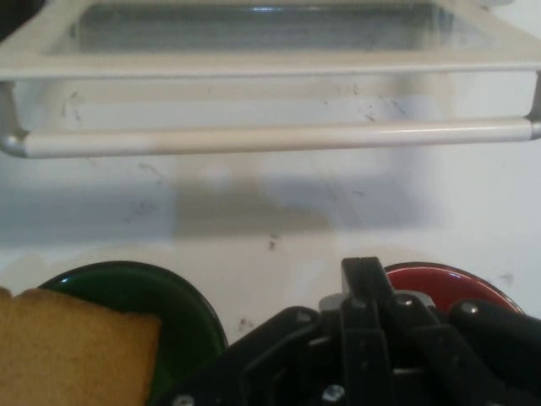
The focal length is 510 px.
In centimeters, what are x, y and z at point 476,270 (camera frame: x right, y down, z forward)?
(17.0, 5.6, 42.7)

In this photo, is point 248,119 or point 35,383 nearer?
point 35,383

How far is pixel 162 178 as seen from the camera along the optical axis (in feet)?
1.493

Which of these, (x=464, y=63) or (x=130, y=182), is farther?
(x=130, y=182)

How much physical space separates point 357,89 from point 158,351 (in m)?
0.317

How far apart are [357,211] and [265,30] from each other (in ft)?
0.743

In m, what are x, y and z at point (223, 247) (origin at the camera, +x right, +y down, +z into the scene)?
(-0.040, 0.038, 0.425)

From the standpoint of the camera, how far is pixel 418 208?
1.488 feet

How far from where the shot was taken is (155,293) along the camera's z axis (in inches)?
13.72

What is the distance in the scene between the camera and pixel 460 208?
1.495 feet

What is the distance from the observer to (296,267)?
419 mm

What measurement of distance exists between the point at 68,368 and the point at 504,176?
0.395m

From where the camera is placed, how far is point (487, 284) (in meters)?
0.371

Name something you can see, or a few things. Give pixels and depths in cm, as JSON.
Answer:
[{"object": "red bowl", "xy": [452, 283], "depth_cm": 37.5}, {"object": "bread", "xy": [75, 347], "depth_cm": 32.1}, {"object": "green bowl", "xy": [173, 297], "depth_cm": 34.7}, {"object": "door handle", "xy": [271, 139], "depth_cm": 33.7}]

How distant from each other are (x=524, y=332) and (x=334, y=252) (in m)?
0.302

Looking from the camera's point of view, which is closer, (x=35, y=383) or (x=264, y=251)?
(x=35, y=383)

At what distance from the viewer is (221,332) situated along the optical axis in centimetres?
33.6

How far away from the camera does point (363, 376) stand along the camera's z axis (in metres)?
0.100
